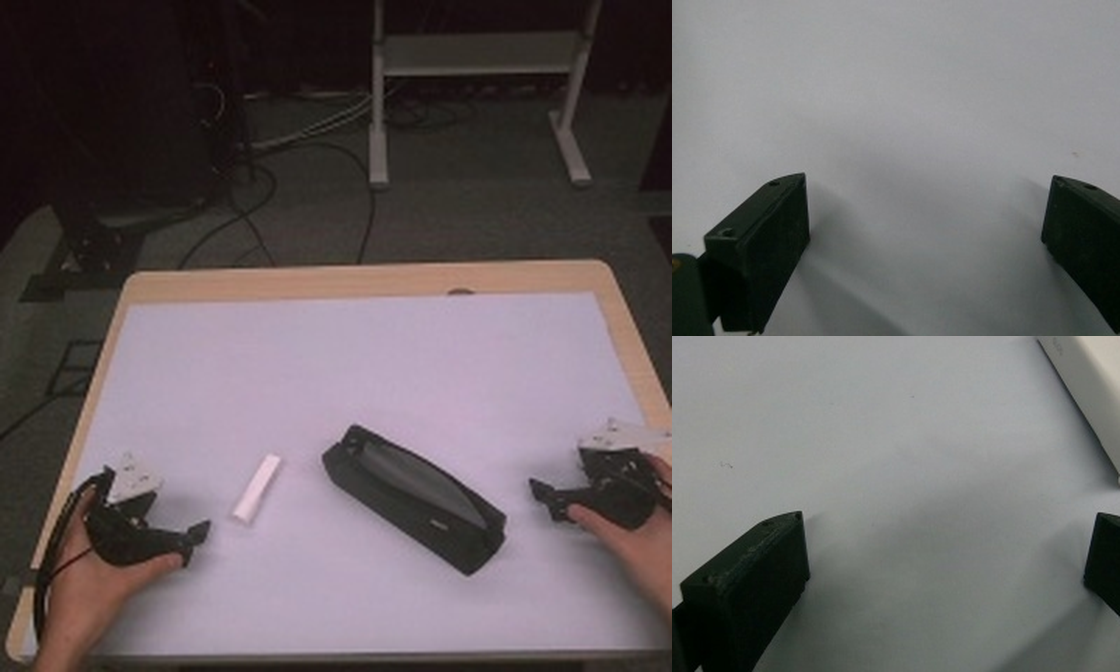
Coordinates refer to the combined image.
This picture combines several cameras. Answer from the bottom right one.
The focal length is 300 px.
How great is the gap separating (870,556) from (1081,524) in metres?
0.08

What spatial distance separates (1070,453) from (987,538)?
0.169 feet

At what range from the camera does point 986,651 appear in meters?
0.09

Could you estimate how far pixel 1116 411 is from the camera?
101 mm

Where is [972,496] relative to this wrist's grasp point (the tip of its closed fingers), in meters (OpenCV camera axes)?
(0.010, -0.010, 0.001)

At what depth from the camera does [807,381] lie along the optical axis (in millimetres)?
148

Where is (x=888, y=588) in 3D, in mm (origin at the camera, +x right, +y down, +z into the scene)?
(-2, 28, 101)

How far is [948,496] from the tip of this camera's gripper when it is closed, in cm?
1.1

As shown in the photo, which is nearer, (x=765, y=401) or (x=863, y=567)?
(x=863, y=567)

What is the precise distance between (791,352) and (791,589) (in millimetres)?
128

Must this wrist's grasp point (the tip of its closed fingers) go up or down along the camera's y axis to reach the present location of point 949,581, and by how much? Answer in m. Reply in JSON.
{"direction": "down", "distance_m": 0.018}

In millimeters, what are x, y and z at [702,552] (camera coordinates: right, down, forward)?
(-69, 17, 114)

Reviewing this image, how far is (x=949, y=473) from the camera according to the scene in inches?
4.66

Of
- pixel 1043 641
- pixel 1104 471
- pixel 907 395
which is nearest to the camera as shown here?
pixel 1043 641

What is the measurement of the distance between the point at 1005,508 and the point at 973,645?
49mm

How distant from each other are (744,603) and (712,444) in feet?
0.32

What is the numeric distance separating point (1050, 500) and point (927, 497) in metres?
0.05

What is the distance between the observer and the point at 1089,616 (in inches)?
3.58

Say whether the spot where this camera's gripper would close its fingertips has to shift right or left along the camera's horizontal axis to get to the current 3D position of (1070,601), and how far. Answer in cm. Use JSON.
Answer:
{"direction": "right", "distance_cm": 3.8}

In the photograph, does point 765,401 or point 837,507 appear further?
point 765,401

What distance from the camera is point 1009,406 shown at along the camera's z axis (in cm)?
13.0

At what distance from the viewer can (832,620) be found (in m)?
0.10

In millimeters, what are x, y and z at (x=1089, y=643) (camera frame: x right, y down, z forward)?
(59, 43, 88)

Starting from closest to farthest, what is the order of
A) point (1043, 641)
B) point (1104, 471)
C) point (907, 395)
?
point (1043, 641) < point (1104, 471) < point (907, 395)

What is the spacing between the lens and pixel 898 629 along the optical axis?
9.6cm

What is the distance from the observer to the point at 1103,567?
7.7 centimetres
